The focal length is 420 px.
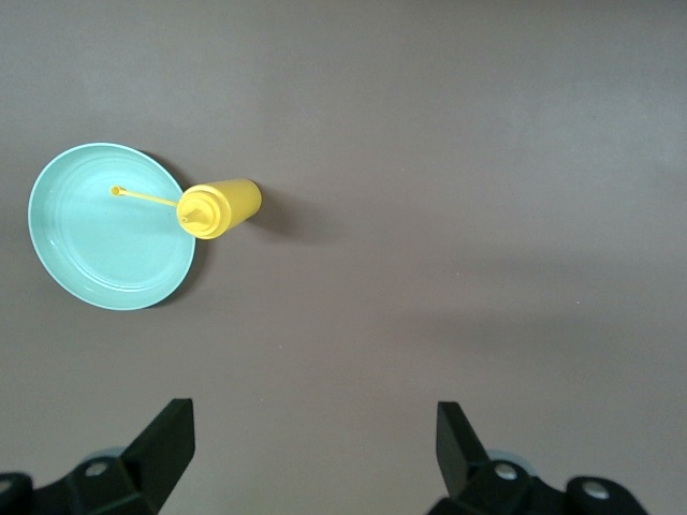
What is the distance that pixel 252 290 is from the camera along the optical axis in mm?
520

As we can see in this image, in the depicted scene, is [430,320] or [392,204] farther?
[430,320]

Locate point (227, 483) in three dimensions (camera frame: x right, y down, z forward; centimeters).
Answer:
(-16.9, 31.9, 58.7)

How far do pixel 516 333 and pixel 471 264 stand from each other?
11.0 centimetres

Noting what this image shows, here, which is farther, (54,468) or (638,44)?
(54,468)

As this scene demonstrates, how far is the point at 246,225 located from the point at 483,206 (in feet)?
0.93

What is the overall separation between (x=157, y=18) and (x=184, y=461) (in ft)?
1.58

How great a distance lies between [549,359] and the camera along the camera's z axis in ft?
1.75

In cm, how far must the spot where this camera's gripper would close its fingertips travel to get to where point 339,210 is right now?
35.2

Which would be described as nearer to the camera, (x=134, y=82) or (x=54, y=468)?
(x=134, y=82)

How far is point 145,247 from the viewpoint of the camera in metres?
0.50

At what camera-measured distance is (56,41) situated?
1.515 feet

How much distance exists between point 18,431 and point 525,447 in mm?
701

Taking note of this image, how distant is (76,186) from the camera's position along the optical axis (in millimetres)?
488

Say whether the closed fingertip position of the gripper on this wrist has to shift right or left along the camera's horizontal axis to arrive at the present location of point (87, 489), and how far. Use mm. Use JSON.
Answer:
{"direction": "left", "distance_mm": 51}

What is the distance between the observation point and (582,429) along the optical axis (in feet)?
1.82

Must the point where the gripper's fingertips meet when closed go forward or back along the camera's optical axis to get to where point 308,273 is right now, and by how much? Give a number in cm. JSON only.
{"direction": "forward", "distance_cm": 34.9}

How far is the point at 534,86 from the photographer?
0.46m

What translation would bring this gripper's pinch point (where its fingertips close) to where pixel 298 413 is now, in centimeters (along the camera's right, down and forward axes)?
(-5.2, 14.8, 39.5)

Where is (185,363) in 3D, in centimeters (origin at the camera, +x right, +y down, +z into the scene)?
(-21.2, 13.7, 54.5)

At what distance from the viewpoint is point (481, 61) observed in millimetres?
456

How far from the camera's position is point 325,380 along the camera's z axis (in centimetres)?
54.6

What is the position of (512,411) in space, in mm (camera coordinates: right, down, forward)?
(222, 203, 550)

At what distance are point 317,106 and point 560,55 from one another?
275mm

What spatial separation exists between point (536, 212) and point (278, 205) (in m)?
0.31
